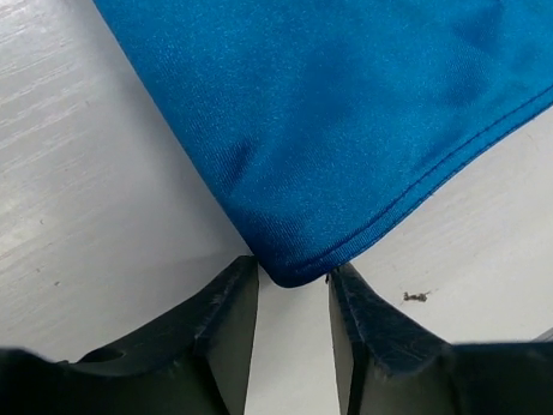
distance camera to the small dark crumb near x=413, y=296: 7 inches
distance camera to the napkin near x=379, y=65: 5 inches
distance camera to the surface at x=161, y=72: 5 inches
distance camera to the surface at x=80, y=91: 5 inches
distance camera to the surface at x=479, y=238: 7 inches
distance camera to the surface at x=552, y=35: 6 inches
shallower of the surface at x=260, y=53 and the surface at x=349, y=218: the surface at x=260, y=53
